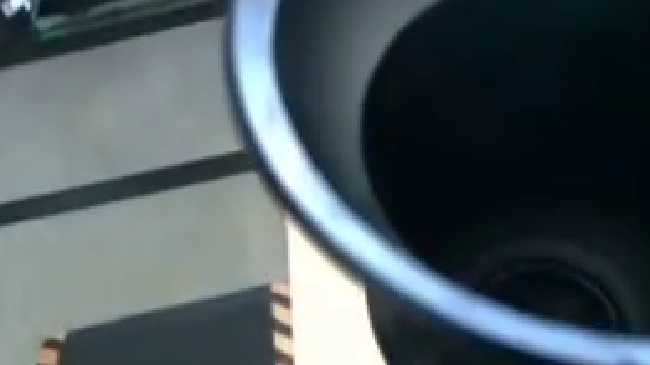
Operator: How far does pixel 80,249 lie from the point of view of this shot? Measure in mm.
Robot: 1669 millimeters
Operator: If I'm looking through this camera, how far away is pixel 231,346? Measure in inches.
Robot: 56.9 inches
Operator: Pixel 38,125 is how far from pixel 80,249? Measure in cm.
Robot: 40.9 centimeters
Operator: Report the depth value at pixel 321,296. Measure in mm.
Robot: 304 millimeters
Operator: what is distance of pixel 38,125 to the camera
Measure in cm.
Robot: 193.8 centimeters
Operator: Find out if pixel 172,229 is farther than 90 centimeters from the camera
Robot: yes
